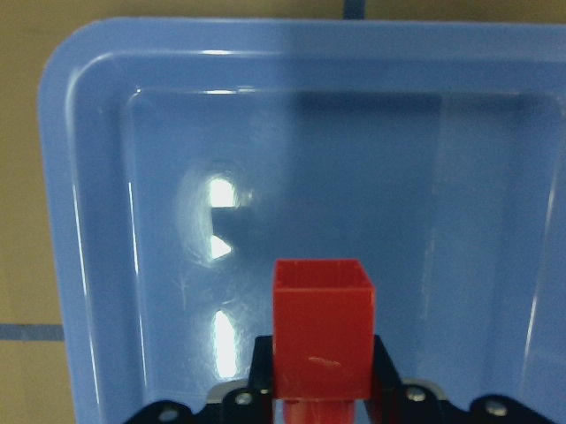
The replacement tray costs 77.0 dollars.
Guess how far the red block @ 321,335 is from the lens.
4.9 inches
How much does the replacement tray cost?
The replacement tray costs 77.0 dollars.
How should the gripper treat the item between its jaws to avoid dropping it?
Keep a steady, firm grip
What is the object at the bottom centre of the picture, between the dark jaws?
It is a red block.
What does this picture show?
A dark gripper holds a red block above a shiny, empty blue tray on a tan surface with dark lines.
